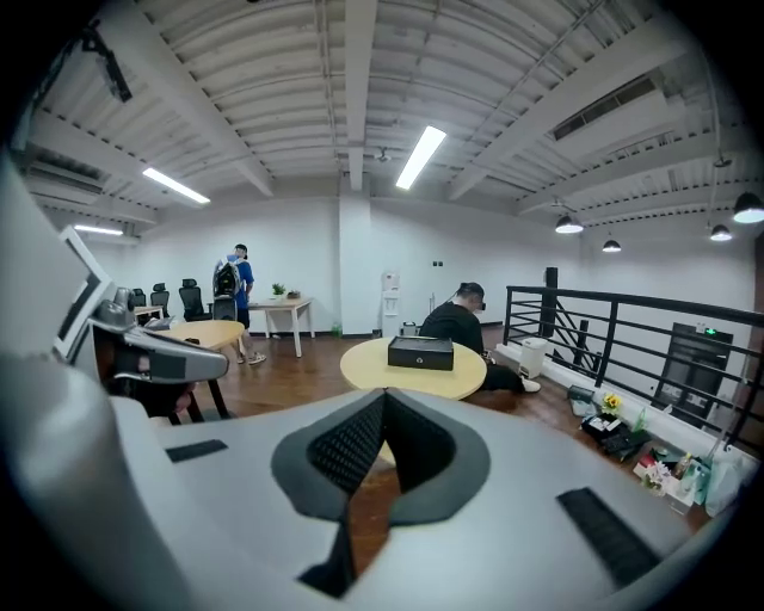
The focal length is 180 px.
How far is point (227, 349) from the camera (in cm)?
238.3
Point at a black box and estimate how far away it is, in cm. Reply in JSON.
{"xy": [420, 352], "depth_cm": 62.2}
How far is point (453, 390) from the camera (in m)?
0.474
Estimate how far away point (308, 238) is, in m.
3.036
